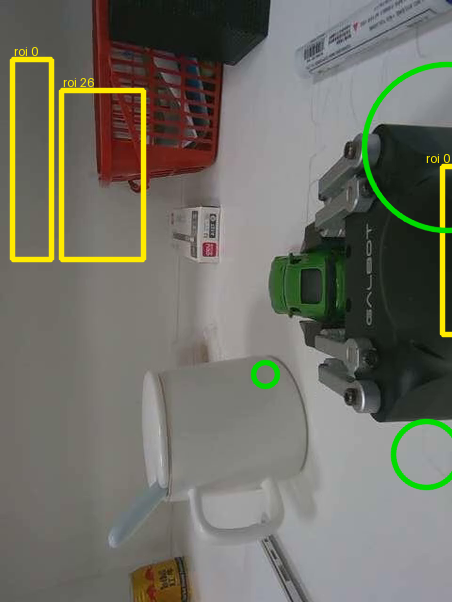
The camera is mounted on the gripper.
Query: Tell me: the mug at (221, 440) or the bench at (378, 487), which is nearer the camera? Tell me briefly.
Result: the bench
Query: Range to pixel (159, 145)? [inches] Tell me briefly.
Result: Depth: 13.8 inches.
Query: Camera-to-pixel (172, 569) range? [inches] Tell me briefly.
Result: The camera is 23.0 inches from pixel (172, 569).
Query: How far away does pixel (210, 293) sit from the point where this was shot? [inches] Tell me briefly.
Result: The depth is 16.8 inches.
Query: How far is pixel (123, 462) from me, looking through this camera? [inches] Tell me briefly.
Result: Looks like 25.2 inches.
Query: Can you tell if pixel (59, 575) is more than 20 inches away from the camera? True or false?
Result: true
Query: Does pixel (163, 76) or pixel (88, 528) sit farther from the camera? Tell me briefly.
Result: Pixel (88, 528) is deeper.
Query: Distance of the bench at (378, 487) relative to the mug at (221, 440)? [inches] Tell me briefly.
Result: Close to 3.5 inches.
